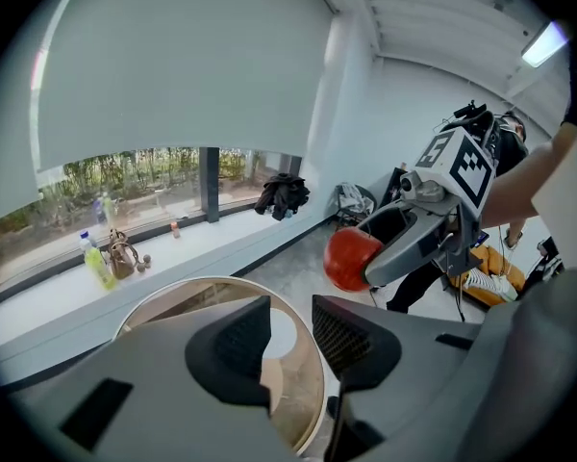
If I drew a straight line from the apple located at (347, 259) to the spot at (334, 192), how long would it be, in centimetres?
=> I get 206.5 cm.
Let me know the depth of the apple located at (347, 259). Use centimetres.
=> Roughly 14.4 cm from the viewpoint.
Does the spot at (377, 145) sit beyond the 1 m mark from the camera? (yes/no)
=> Yes
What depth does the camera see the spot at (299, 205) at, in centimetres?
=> Roughly 143.6 cm from the viewpoint.
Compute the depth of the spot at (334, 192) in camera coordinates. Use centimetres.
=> The spot at (334, 192) sits about 202.8 cm away.
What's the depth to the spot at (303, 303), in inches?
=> Around 41.5 in.
